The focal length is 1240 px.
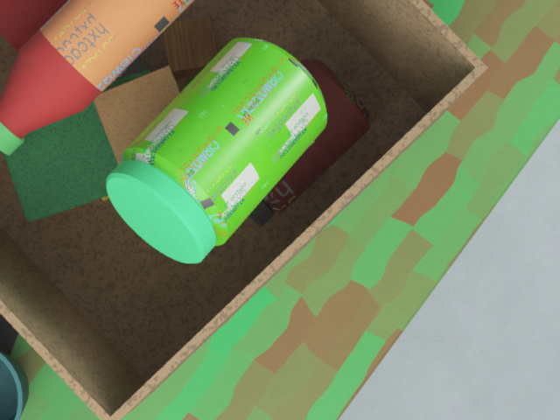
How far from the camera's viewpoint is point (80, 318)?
902 millimetres

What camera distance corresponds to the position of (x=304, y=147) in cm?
75.0

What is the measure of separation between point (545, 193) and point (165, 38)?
3.288ft

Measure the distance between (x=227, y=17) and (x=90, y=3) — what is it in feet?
0.632

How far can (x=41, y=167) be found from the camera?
822 mm

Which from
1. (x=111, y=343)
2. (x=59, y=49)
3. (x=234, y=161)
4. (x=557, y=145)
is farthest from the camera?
(x=557, y=145)

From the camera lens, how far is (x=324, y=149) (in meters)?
0.872

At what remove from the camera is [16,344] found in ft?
3.045

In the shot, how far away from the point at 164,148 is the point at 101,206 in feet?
0.801

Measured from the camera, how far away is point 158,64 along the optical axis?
937mm

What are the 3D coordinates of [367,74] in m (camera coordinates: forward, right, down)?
(0.937, 0.066, -0.102)

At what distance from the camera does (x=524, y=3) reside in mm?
943

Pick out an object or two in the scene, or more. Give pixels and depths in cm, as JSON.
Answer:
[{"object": "block", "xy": [190, 45], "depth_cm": 90.2}]

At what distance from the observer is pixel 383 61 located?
91.6 cm

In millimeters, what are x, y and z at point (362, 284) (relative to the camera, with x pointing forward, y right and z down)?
(931, 62, 56)

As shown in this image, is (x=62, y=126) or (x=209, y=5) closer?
(x=62, y=126)

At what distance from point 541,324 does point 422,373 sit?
184mm

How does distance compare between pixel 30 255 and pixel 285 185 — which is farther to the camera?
pixel 30 255
